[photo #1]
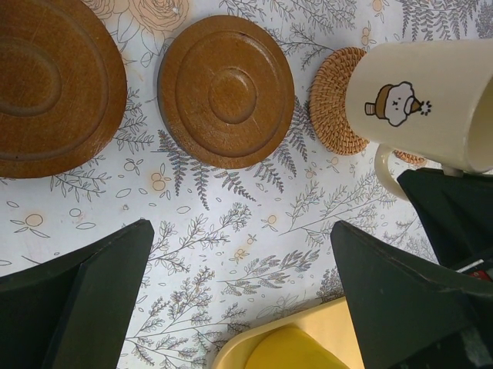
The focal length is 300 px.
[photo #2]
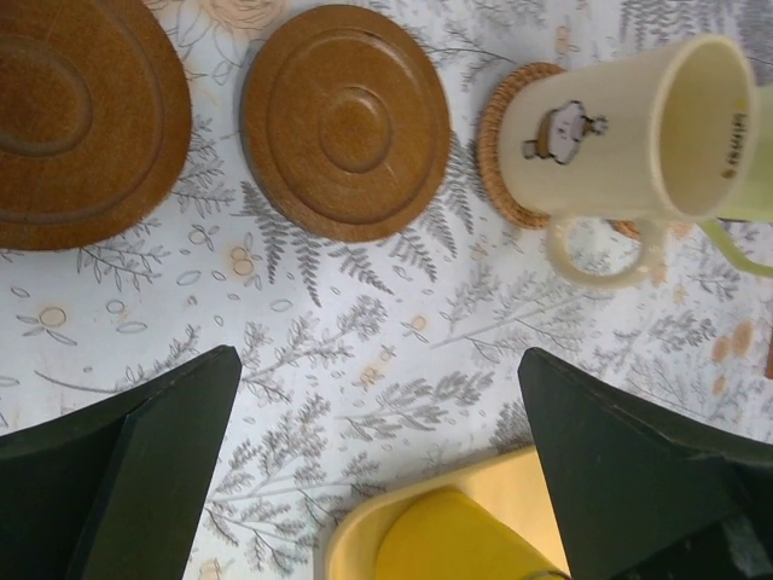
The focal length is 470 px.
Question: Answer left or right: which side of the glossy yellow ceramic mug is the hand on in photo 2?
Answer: left

